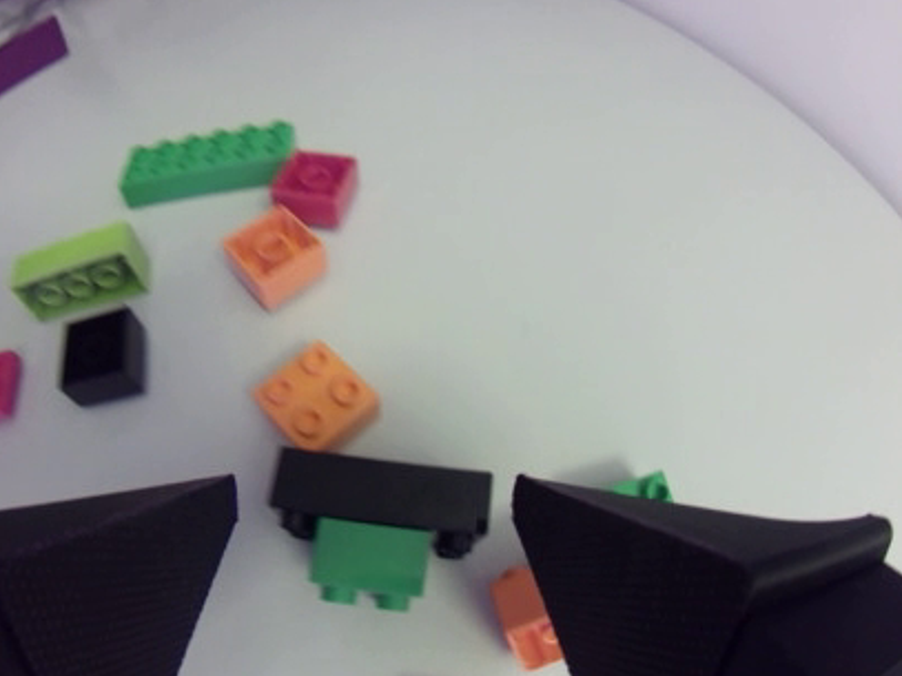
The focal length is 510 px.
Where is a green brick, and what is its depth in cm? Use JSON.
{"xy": [231, 160], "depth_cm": 23.2}
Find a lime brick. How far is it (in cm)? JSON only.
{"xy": [87, 271], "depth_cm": 19.8}
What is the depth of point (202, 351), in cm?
20.0
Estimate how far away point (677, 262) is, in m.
0.219
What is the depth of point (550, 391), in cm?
18.8
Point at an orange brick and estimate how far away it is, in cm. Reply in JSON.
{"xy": [320, 404], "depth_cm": 16.7}
